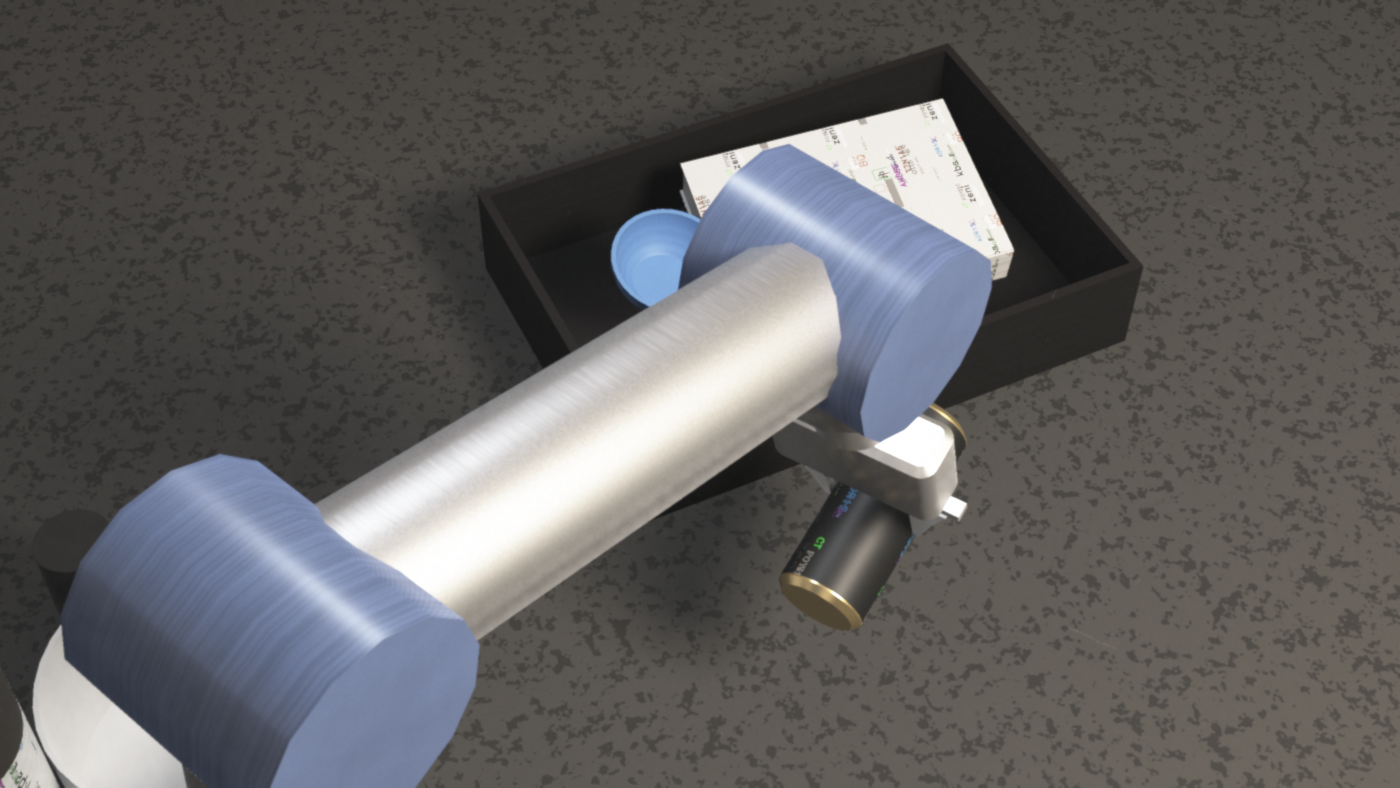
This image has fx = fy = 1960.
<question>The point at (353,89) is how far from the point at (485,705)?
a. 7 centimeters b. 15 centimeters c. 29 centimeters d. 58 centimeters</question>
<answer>d</answer>
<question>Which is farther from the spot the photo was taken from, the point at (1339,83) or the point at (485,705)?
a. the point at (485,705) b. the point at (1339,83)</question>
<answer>b</answer>
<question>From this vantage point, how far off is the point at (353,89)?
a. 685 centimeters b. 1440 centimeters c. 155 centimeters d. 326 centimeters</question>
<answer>c</answer>
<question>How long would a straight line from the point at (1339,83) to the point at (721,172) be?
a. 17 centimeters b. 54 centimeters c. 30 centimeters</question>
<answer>b</answer>
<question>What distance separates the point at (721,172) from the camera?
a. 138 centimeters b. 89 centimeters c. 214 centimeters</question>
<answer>a</answer>
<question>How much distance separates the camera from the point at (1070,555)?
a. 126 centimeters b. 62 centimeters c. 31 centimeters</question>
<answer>a</answer>
